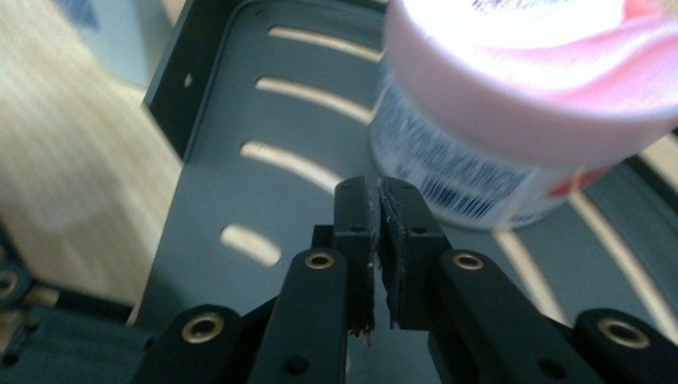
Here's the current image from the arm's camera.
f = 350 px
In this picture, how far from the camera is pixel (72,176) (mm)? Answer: 146 millimetres
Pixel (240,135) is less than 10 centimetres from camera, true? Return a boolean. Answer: false
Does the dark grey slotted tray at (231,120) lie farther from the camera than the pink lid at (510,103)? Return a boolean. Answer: true
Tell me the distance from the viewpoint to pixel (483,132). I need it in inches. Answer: 3.7 inches
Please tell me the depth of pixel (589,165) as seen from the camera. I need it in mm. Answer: 97 millimetres
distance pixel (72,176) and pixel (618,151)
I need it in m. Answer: 0.194 metres
